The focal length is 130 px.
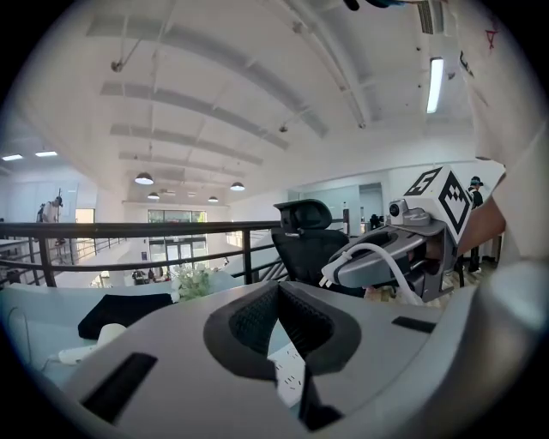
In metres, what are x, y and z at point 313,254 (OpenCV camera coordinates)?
(0.201, 0.207, 0.681)

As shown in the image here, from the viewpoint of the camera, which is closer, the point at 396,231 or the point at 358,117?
the point at 396,231

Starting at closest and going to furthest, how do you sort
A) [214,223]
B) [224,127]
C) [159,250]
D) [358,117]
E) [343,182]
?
[214,223] → [358,117] → [224,127] → [343,182] → [159,250]

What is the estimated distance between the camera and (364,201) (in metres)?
4.43

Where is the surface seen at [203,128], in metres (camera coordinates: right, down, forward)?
(-2.093, -2.543, 3.009)

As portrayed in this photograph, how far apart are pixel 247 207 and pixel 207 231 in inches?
204.72

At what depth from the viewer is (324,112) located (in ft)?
8.59

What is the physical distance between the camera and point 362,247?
0.13 m

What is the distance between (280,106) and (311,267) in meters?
3.38

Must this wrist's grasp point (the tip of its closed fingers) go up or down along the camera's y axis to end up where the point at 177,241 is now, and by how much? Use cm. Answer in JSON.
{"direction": "down", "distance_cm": 116.8}

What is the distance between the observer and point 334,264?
0.14 m

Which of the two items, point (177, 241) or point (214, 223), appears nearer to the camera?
point (214, 223)

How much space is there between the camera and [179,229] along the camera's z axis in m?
0.66

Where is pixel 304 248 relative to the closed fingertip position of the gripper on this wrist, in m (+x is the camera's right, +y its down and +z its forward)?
(0.150, 0.124, 0.595)

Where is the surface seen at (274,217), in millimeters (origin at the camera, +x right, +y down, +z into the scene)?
(-103, 29, 5005)

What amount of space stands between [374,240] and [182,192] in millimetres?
6796

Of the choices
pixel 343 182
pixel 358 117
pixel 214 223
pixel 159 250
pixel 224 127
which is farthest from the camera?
pixel 159 250

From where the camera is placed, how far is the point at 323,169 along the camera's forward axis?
3701 millimetres

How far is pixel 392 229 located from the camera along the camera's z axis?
0.15m

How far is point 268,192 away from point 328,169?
2.46 meters

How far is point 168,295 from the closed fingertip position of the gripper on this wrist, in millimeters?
480

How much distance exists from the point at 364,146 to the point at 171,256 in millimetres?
8667

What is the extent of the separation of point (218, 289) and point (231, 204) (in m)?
6.72

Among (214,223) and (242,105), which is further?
(242,105)

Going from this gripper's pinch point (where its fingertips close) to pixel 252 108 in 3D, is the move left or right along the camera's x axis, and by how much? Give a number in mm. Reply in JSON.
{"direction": "left", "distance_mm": 599}

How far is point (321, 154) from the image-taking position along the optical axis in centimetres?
370.4

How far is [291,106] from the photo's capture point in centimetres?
239.5
